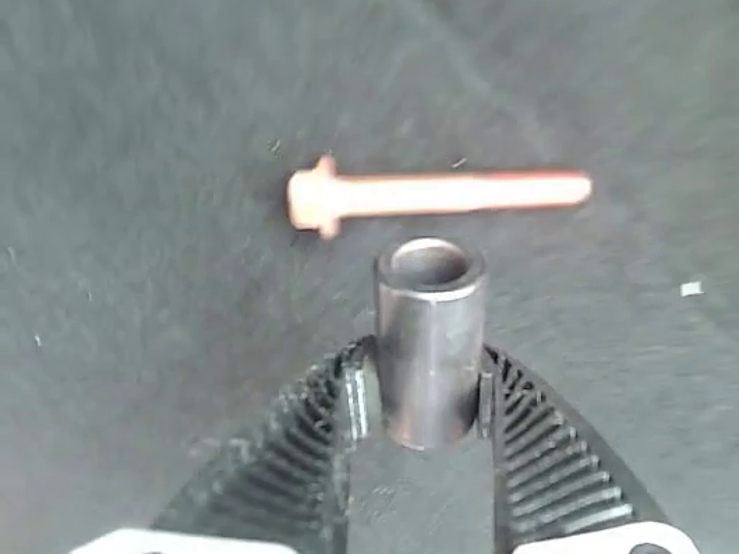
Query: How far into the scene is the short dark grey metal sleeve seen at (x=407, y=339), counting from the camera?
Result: The camera is 10.5 cm from the short dark grey metal sleeve seen at (x=407, y=339).
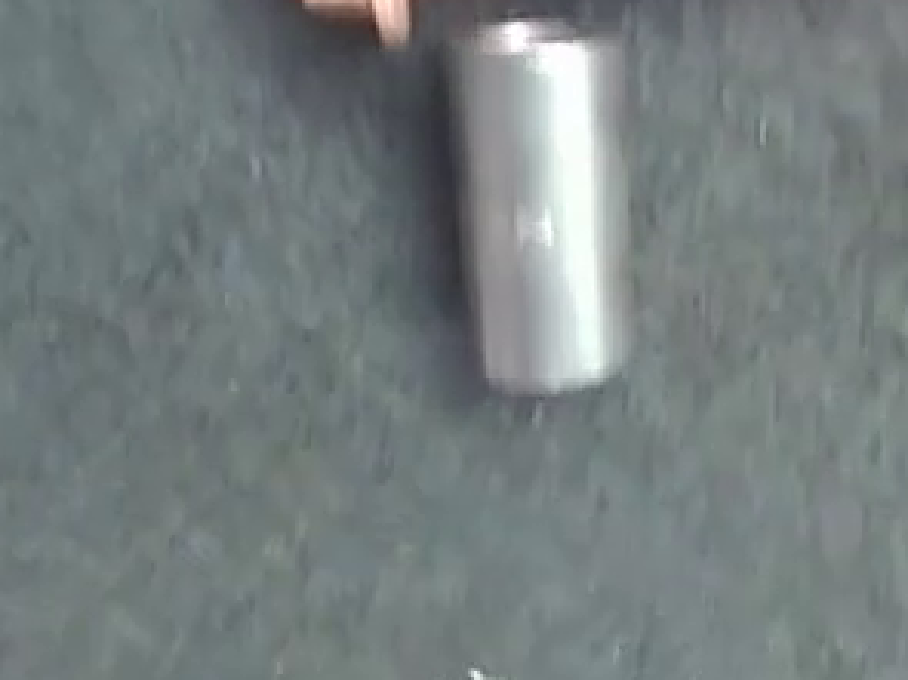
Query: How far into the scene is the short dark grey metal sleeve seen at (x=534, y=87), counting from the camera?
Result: The camera is 14.0 cm from the short dark grey metal sleeve seen at (x=534, y=87).
